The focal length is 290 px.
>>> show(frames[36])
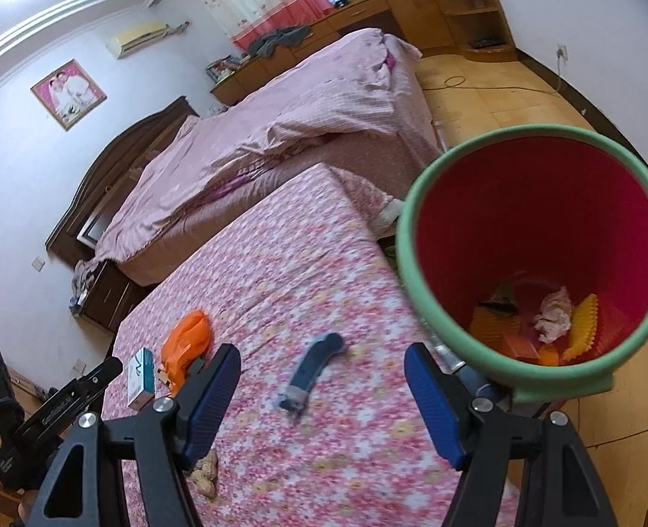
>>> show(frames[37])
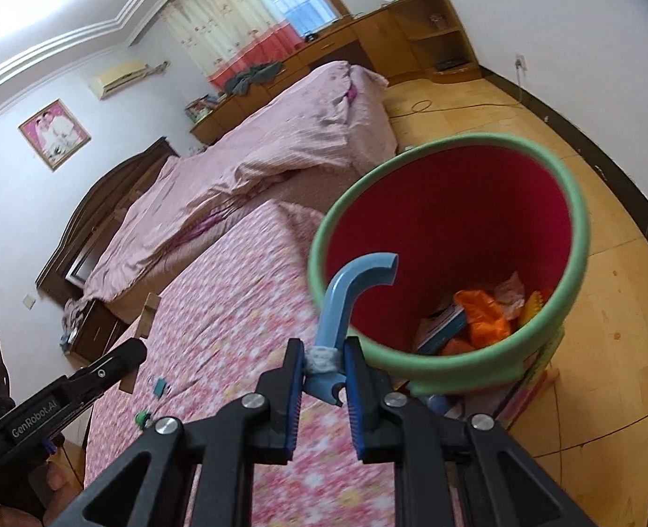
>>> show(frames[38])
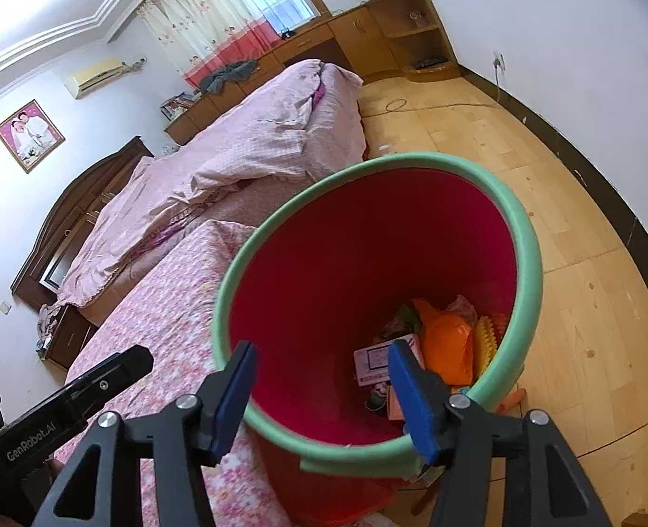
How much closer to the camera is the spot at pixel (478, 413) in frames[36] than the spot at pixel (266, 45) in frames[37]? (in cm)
245.2 cm
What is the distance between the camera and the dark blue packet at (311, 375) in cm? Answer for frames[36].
21.0 cm
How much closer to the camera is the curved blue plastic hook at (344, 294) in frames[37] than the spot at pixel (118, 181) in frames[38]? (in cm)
204.1 cm
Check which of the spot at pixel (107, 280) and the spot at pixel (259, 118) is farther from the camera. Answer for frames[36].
The spot at pixel (107, 280)
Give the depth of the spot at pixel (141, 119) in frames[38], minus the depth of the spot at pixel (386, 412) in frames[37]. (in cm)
256.5 cm
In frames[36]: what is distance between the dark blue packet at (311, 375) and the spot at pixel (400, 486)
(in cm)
10.8 cm
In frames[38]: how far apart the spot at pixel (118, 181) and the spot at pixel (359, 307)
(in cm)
282.9 cm
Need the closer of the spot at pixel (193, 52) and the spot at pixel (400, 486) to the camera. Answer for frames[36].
The spot at pixel (400, 486)
